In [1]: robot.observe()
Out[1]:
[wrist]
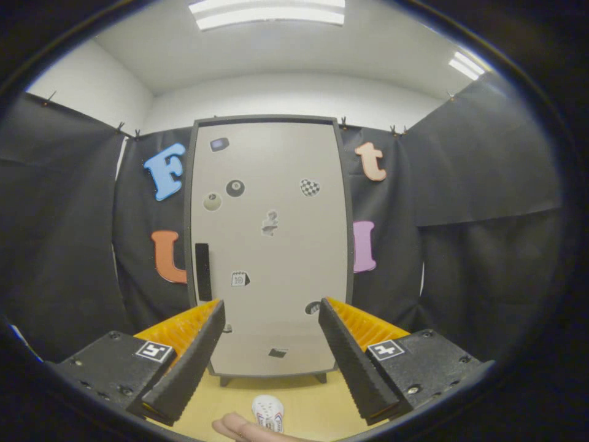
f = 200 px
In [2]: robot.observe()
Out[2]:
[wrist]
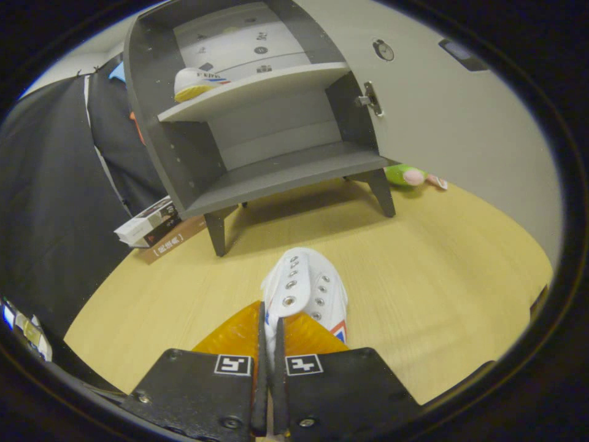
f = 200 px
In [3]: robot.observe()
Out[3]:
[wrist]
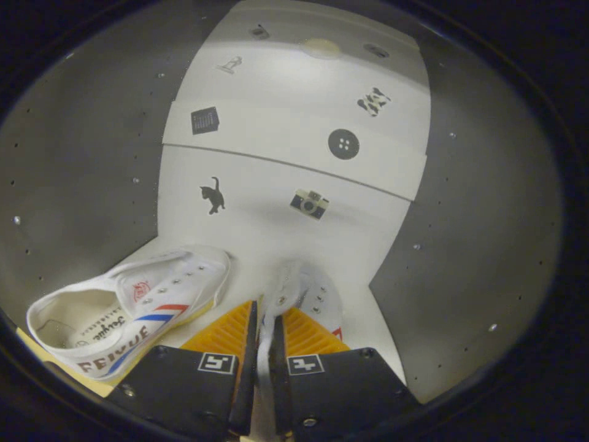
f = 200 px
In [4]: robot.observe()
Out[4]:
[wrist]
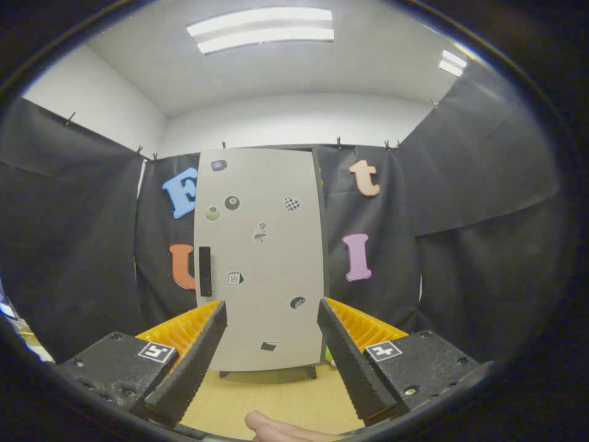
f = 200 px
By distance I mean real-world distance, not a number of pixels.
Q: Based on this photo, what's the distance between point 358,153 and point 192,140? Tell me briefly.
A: Straight line: 1.62 metres.
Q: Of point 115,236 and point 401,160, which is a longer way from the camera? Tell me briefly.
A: Point 401,160.
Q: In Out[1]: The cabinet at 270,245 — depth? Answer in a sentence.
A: It's about 0.39 metres away.
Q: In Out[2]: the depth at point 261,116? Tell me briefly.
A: Looks like 0.42 metres.
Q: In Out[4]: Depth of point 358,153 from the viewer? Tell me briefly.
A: Depth: 1.13 metres.
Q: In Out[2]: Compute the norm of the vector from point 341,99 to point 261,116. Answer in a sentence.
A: That's roughly 0.20 metres.
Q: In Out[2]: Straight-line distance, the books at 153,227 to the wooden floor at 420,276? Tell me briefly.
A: About 0.49 metres, straight-line.
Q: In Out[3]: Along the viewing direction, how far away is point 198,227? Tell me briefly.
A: About 0.25 metres.
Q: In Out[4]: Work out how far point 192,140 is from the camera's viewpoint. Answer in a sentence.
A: It's 1.73 metres away.
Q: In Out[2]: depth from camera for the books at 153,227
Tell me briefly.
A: Roughly 0.37 metres from the viewpoint.
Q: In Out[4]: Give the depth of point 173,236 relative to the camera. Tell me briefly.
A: 1.04 metres from the camera.
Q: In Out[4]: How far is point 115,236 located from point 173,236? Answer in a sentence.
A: That's roughly 0.38 metres.
